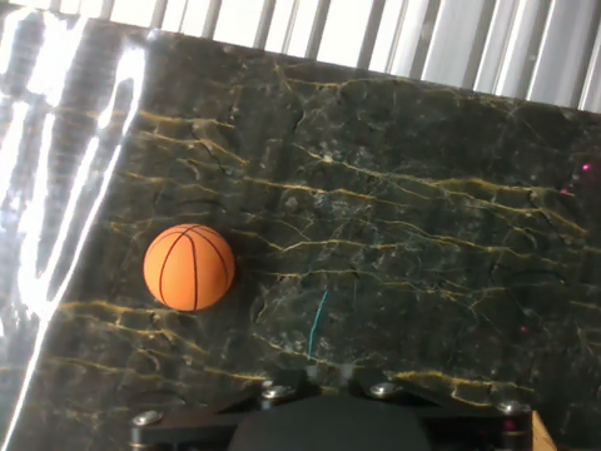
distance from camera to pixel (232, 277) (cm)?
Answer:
The camera is separated from pixel (232, 277) by 40.1 cm.
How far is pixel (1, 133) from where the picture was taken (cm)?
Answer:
The z-distance from the camera to pixel (1, 133) is 44.7 cm.
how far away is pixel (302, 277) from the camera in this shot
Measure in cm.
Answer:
The estimated depth of pixel (302, 277) from the camera is 42.6 cm.
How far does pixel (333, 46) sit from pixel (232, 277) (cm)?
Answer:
Pixel (333, 46) lies at a distance from pixel (232, 277) of about 18.7 cm.
